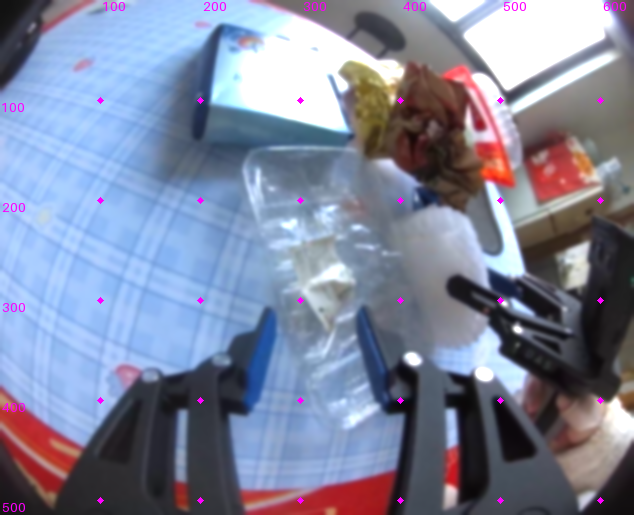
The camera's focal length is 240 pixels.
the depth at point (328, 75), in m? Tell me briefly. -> That's 0.198 meters.
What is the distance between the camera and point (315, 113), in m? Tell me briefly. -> Maybe 0.165 meters.
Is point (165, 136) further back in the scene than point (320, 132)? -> No.
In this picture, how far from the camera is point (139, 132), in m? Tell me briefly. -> Roughly 0.121 meters.
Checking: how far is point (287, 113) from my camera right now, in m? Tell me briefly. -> That's 0.148 meters.
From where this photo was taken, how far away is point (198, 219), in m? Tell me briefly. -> Around 0.134 meters.
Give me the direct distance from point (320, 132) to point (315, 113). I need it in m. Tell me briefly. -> Somewhere around 0.017 meters.
